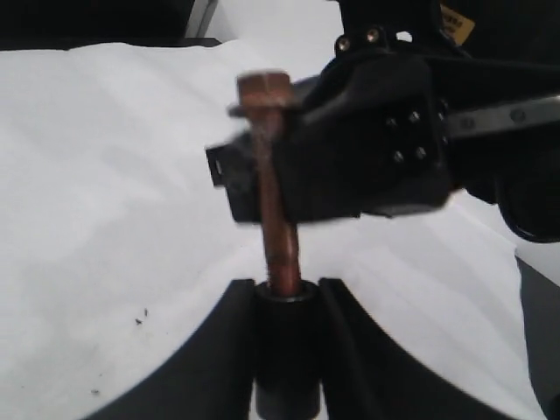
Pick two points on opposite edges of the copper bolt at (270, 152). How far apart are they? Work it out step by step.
Physical size ≈ 5.5 cm
Edges: (263, 71), (285, 297)
Size in pixels = √((285 − 263)² + (297 − 71)²) = 227 px
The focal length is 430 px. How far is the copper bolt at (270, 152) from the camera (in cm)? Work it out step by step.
Distance from the camera = focal length × physical size ÷ size in pixels = 430 × 5.5 ÷ 227 = 10.4 cm
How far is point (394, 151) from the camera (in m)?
0.128
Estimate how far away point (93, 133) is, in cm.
39.1
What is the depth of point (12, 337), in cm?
22.8
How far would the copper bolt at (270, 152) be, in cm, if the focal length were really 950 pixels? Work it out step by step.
Distance from the camera = focal length × physical size ÷ size in pixels = 950 × 5.5 ÷ 227 = 23.0 cm
